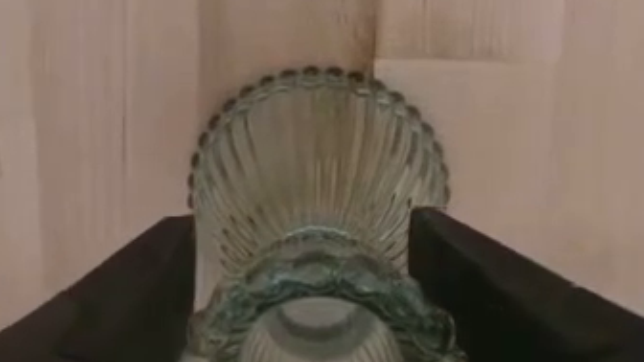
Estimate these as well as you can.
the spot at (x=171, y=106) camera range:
17 centimetres
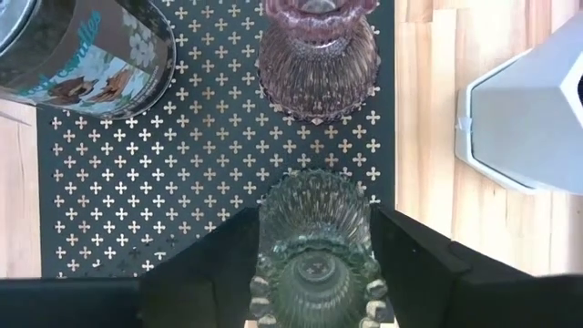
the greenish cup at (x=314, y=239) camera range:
9 centimetres
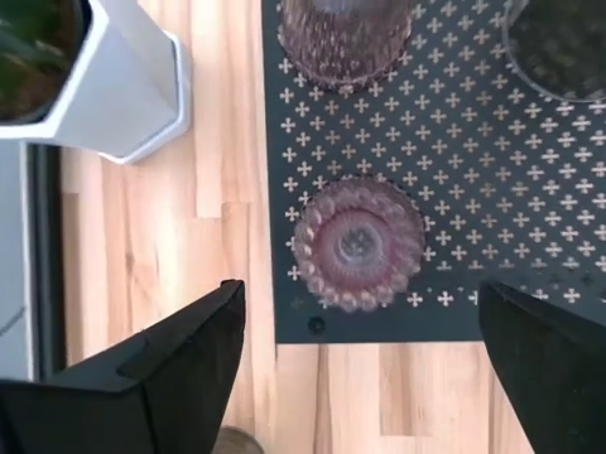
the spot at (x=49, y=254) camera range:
39 centimetres
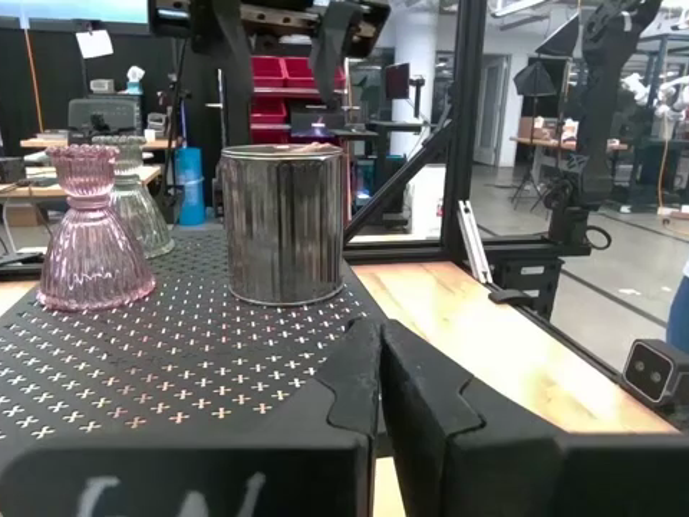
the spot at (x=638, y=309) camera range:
262 centimetres
